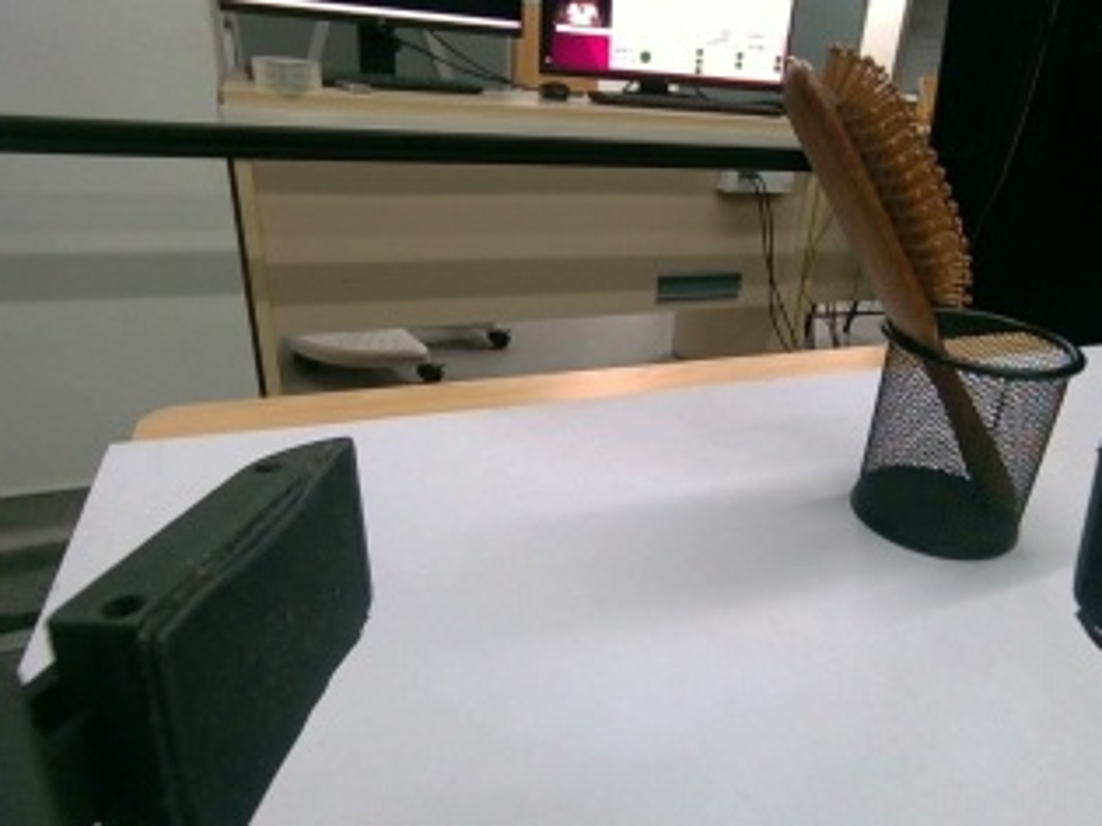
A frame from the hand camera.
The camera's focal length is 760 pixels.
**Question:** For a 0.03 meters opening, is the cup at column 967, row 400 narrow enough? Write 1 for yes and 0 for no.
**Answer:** 0

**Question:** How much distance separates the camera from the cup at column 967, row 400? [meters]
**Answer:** 0.324 meters

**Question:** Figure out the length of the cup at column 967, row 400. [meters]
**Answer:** 0.123 meters

